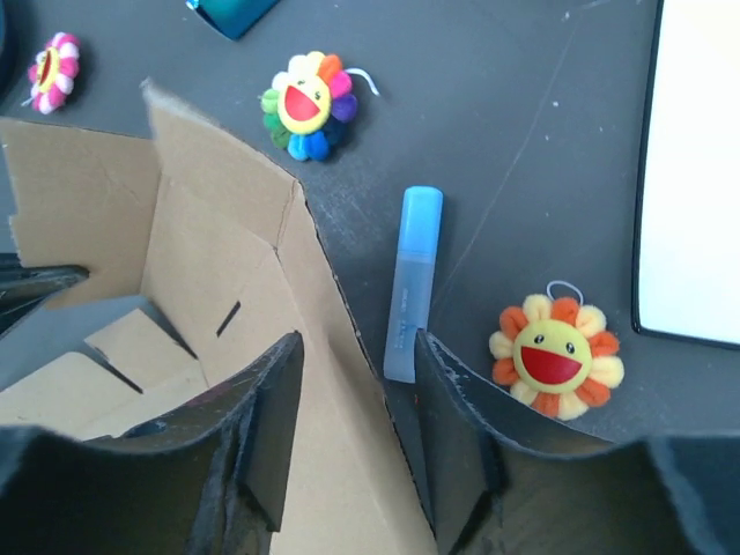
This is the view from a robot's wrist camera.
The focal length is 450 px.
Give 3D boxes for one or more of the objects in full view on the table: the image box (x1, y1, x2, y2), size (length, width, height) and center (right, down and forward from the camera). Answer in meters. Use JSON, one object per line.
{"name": "smiling flower plush", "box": [261, 51, 357, 161], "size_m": [0.067, 0.065, 0.020], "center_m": [-0.039, -0.114, 0.307]}

